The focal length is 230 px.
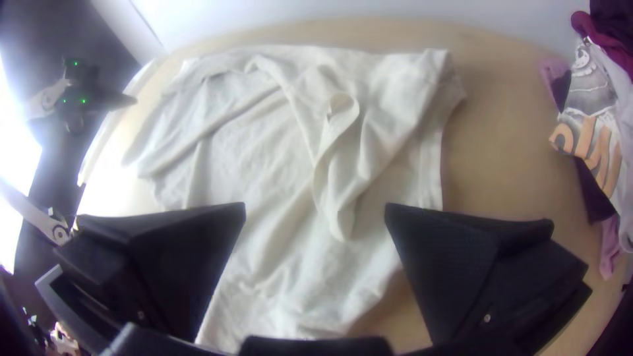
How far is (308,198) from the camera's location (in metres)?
0.216

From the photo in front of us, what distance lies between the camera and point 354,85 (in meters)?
0.257

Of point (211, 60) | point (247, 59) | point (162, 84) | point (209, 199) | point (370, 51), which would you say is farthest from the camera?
point (162, 84)

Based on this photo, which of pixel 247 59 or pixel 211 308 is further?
pixel 247 59

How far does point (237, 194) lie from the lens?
9.52 inches

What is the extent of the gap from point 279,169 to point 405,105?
14.7 cm

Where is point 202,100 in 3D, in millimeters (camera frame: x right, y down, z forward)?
(-212, -94, 373)

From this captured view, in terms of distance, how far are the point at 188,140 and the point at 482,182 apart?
39.4 centimetres

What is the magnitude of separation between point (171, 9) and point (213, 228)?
0.990m

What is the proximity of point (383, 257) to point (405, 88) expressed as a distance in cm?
16.4

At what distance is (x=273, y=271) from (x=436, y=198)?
16.0cm

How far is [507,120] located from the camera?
187mm

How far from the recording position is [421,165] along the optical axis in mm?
198

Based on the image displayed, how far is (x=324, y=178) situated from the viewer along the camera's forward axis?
0.205 metres

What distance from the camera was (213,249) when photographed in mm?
76

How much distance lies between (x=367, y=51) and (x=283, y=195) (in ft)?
0.776

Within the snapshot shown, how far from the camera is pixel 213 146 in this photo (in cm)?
29.5

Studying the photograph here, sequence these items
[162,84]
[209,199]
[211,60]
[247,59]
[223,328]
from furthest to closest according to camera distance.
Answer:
[162,84] → [211,60] → [247,59] → [209,199] → [223,328]

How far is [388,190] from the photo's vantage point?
0.197 meters

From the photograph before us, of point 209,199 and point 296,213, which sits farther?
point 209,199

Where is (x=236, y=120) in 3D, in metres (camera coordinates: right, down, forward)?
(-0.115, -0.044, 0.307)

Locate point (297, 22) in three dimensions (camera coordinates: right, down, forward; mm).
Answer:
(-43, -274, 426)
